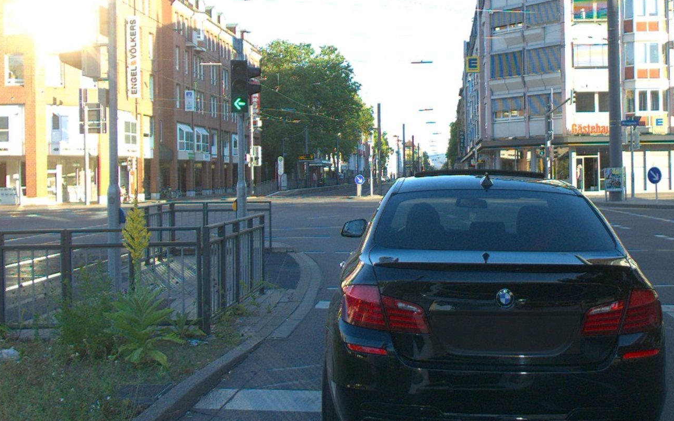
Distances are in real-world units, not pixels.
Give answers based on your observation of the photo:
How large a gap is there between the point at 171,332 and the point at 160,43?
2785 inches

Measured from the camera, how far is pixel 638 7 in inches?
2144

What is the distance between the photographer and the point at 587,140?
54489 mm

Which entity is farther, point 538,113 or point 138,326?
point 538,113

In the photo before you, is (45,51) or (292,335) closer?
(292,335)

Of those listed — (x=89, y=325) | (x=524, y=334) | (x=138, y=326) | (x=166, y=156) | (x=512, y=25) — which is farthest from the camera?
(x=166, y=156)

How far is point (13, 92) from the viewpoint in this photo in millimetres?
58233

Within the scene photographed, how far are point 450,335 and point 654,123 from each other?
54570 millimetres

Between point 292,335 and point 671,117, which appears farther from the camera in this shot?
point 671,117

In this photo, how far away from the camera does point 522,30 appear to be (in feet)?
189

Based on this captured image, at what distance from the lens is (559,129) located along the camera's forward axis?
55.6 metres

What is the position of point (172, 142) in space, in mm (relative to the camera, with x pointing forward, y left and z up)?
(76091, 14558, 5765)

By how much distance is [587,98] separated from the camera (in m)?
61.6

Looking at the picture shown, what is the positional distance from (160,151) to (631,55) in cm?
3913

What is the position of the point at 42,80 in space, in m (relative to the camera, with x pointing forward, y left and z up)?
(58.31, 19.78, 8.37)

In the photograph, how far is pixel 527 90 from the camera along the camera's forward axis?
189 feet

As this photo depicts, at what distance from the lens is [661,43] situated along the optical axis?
179 ft

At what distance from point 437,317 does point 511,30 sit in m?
57.3

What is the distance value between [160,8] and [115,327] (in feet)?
236

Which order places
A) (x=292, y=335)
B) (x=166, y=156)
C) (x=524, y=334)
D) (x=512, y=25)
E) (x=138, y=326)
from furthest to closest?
(x=166, y=156), (x=512, y=25), (x=292, y=335), (x=138, y=326), (x=524, y=334)

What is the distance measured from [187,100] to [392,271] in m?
76.6

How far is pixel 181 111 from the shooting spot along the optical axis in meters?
77.7

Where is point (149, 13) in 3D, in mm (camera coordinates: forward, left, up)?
(70031, 15328, 15440)
